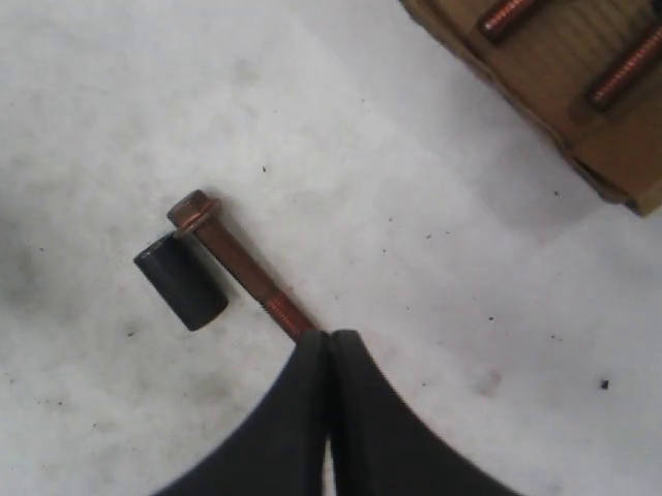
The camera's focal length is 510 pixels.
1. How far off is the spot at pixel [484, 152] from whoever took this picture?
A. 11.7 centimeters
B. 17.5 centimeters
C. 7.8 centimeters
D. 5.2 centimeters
B.
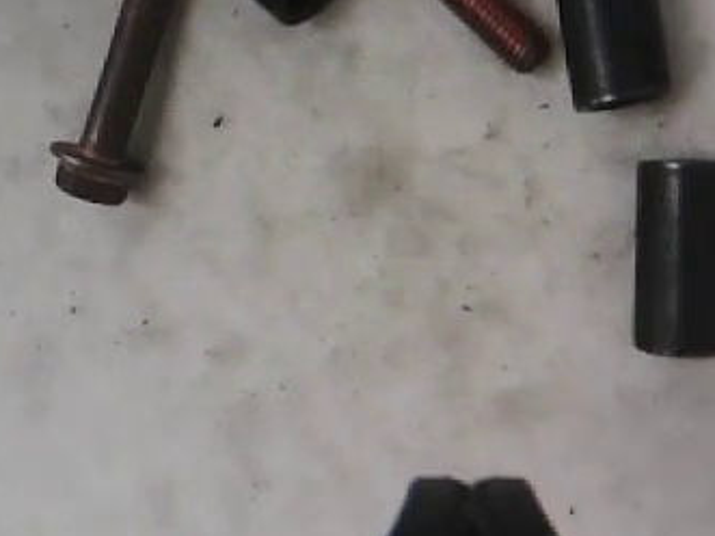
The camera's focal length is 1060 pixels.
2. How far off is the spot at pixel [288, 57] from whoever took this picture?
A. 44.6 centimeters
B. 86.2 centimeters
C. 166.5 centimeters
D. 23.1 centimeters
D.
